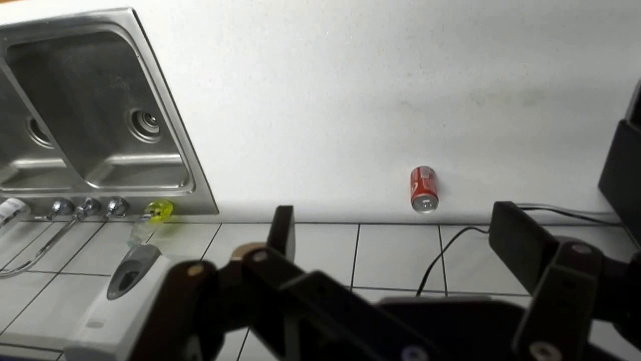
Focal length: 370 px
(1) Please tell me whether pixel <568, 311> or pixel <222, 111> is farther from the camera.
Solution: pixel <222, 111>
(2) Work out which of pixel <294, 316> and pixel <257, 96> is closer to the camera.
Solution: pixel <294, 316>
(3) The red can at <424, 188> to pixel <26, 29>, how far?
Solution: 0.928 metres
